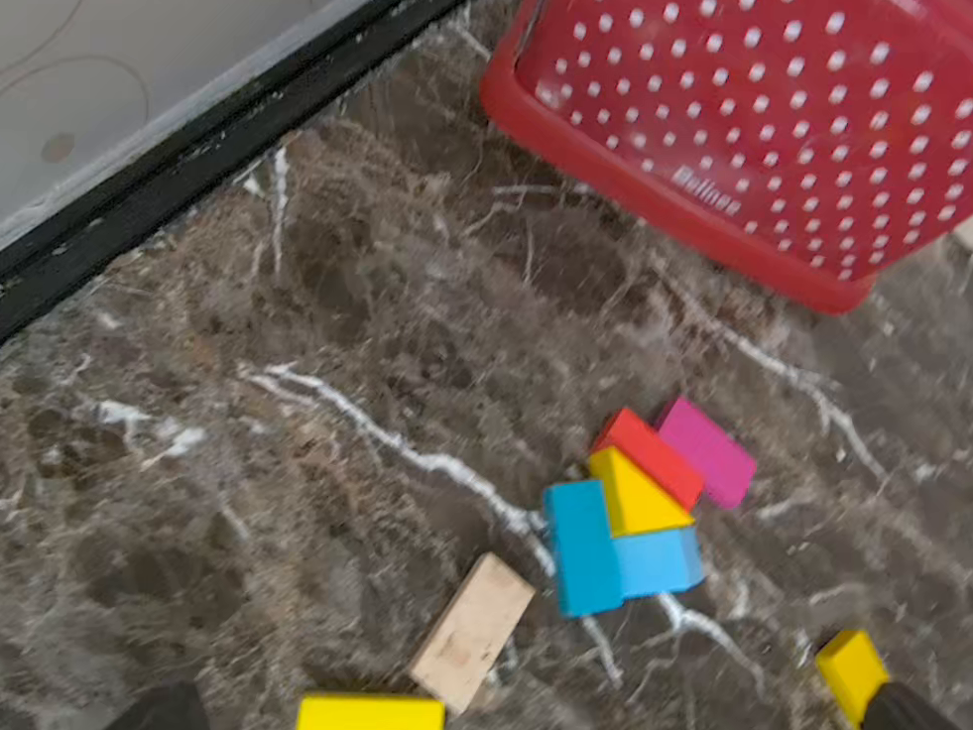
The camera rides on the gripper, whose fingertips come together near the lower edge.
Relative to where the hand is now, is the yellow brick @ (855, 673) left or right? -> Right
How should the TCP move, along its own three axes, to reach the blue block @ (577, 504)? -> Right: 0.026 m / down: 0.134 m / forward: 0.207 m
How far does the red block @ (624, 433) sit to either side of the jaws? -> Right: 0.053 m
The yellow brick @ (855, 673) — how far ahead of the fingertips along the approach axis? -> Approximately 0.187 m
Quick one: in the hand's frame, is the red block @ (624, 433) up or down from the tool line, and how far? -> Down: 0.116 m
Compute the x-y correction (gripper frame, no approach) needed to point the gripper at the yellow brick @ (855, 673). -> Right: 0.181 m / down: 0.228 m
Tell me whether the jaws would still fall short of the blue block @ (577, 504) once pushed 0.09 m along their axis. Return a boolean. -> True
